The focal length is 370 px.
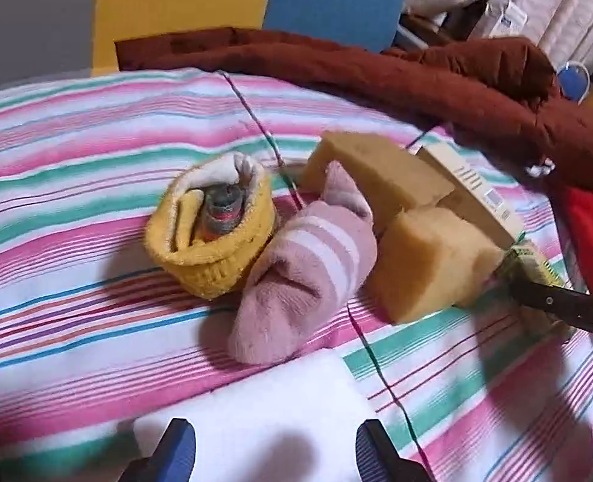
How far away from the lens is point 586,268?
0.34 meters

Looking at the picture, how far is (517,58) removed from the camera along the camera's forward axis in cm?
44.0

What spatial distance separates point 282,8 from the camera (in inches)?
30.13

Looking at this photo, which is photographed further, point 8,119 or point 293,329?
point 8,119

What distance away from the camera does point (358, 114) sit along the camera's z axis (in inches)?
14.71

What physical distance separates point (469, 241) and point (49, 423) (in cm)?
23.4

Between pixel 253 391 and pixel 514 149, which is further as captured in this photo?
pixel 514 149

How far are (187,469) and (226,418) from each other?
35 millimetres

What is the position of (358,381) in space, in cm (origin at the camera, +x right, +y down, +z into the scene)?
(3.2, 6.9, 17.4)

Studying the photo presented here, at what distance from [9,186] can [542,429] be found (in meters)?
0.40

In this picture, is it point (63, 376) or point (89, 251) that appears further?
point (89, 251)

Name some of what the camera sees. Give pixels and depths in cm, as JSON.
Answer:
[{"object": "white folded cloth", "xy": [265, 437], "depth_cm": 12.8}, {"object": "pink striped sock", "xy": [302, 280], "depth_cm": 14.8}, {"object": "brown jacket", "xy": [402, 75], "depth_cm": 36.3}, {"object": "cream box", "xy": [470, 190], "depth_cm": 24.6}]

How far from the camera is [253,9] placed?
2.447 ft

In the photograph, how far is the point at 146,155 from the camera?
0.791 feet

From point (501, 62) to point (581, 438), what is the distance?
19.51 inches

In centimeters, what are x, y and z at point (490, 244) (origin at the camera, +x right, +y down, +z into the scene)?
(11.8, -0.3, 20.7)

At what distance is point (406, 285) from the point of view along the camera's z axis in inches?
7.51

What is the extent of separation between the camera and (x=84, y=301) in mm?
163
